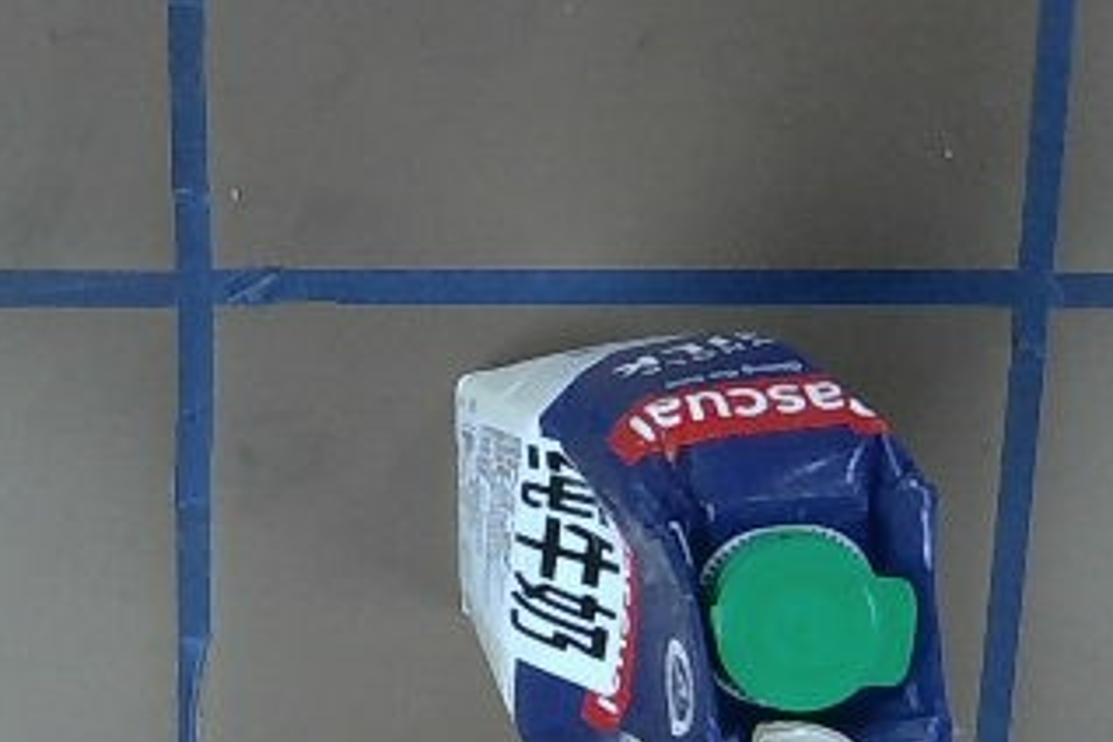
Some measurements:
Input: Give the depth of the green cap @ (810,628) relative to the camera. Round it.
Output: 11 in.
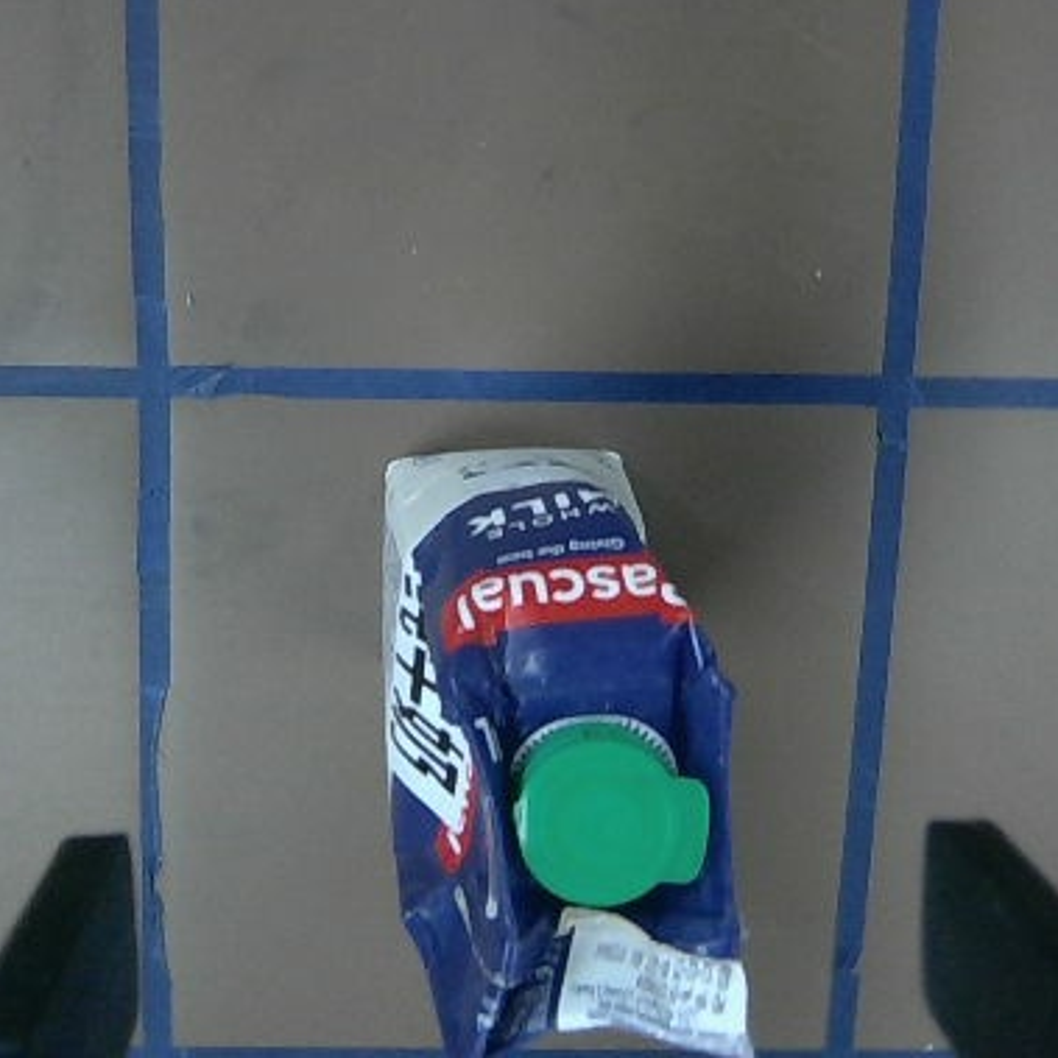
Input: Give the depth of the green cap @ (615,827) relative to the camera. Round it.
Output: 9 in.
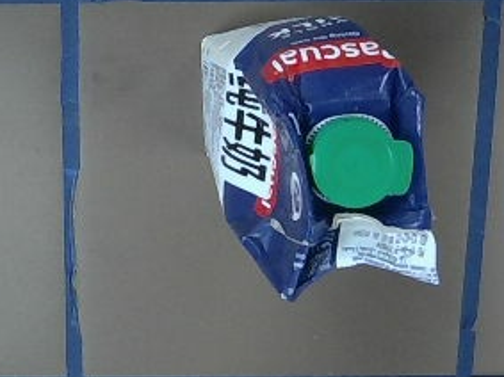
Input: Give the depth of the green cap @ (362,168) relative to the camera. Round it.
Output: 11 in.
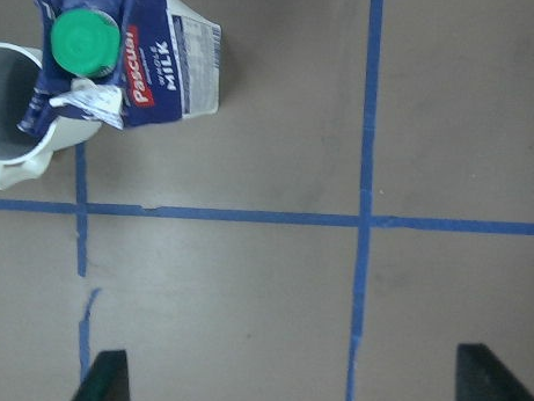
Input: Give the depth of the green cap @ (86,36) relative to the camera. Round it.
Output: 10 in.
